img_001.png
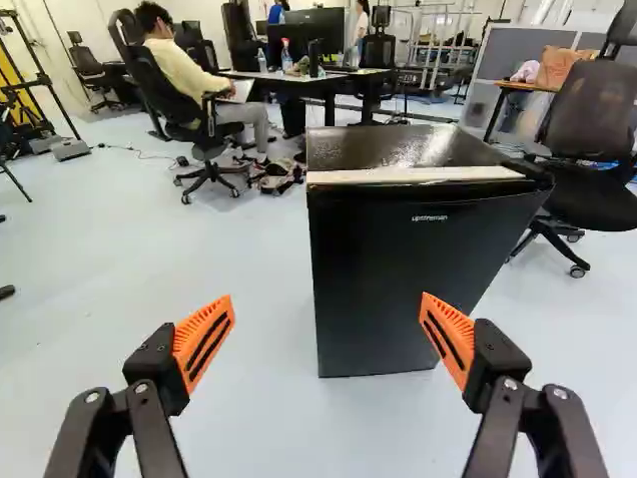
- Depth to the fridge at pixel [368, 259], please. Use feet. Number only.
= 1.7
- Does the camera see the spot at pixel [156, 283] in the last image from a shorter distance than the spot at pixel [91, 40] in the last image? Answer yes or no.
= yes
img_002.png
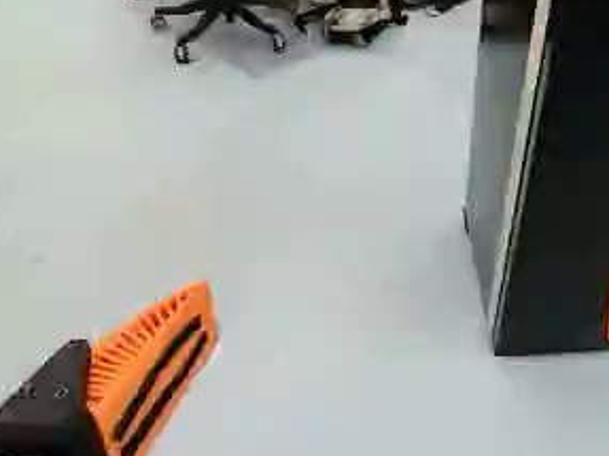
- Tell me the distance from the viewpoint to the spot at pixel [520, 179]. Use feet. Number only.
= 2.4
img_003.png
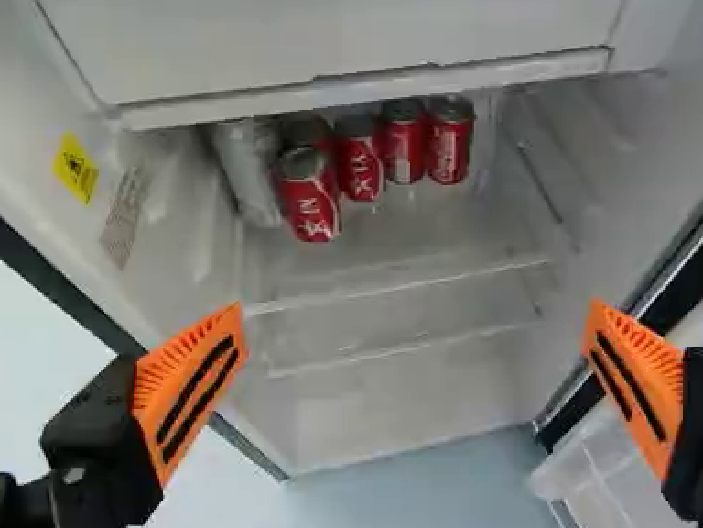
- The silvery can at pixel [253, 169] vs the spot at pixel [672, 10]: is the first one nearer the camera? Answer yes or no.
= no
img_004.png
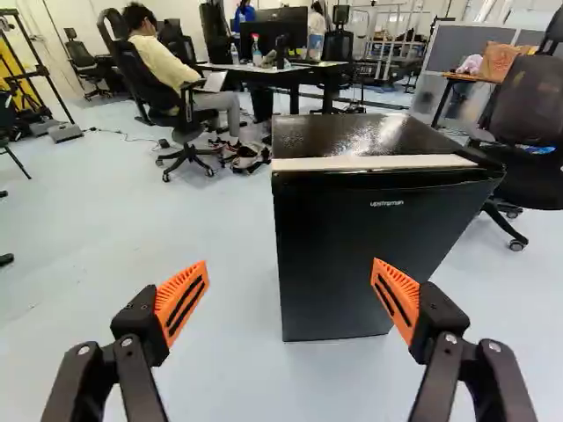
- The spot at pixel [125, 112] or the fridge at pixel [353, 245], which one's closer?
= fridge at pixel [353, 245]
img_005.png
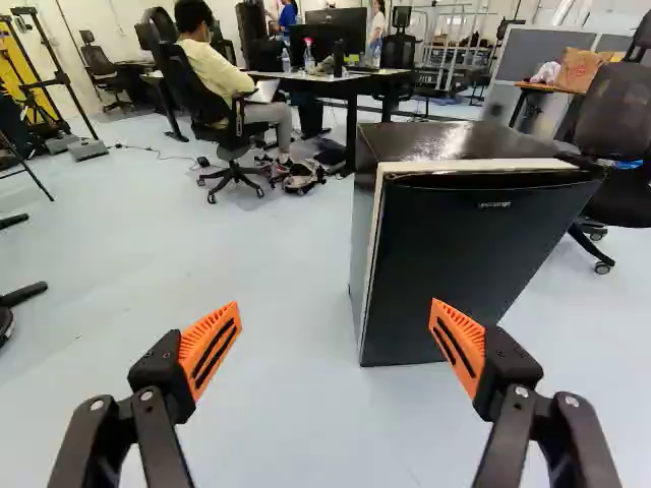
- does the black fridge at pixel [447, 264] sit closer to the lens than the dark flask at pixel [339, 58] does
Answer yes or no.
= yes
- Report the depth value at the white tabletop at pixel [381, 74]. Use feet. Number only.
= 6.5
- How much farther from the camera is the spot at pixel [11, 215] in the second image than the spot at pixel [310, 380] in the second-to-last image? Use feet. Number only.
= 2.7
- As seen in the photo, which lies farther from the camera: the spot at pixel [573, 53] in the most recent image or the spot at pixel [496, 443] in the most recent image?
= spot at pixel [573, 53] in the most recent image
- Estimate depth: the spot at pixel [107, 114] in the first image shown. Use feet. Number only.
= 15.6
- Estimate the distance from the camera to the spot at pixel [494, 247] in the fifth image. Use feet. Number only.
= 1.9
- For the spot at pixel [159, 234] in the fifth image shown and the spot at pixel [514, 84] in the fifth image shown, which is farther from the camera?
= spot at pixel [514, 84] in the fifth image shown
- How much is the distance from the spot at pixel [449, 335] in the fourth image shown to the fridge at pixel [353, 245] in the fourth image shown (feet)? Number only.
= 1.3
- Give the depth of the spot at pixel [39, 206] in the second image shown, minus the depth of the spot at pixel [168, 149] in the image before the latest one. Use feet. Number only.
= -2.8
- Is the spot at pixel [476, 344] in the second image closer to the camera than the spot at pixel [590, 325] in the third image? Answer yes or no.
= no
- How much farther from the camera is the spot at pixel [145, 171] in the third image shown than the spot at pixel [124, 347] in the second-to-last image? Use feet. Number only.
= 0.8
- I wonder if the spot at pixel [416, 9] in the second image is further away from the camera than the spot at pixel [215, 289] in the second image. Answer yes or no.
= yes
